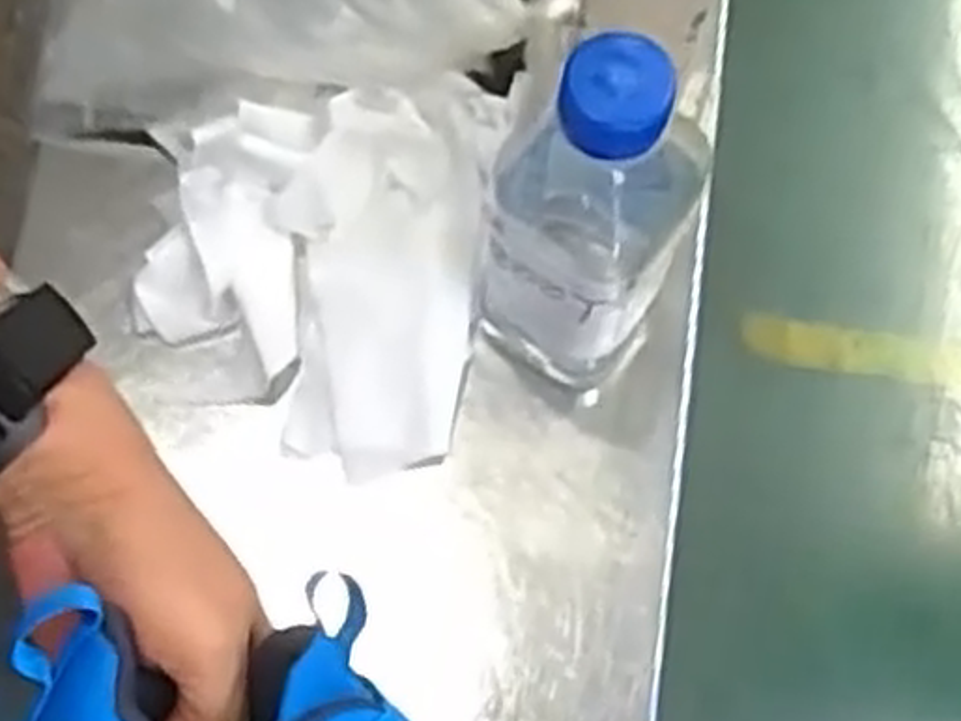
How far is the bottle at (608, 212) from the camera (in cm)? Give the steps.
Endpoints: (661, 46), (516, 364)
True size ≈ 11.5 cm
Apparent size = √((661 - 516)² + (364 - 46)²) = 349 px
Focal length ≈ 1390 px
Distance from the camera = focal length × true size / apparent size = 1390 × 11.5 / 349 = 45.8 cm
